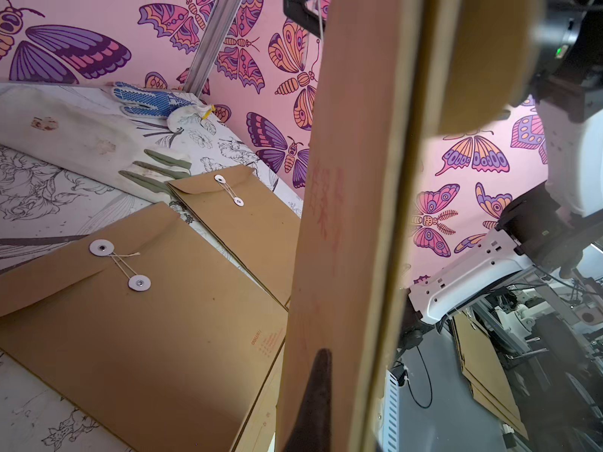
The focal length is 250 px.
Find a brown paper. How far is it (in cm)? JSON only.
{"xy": [160, 358], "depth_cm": 30.5}
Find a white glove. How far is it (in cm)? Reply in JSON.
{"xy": [92, 143], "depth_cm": 42.0}
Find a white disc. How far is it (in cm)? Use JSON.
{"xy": [100, 247], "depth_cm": 33.4}
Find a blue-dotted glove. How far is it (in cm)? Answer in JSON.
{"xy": [145, 104], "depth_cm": 55.9}
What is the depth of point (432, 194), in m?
0.733
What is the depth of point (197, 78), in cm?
75.1
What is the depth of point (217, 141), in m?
0.674
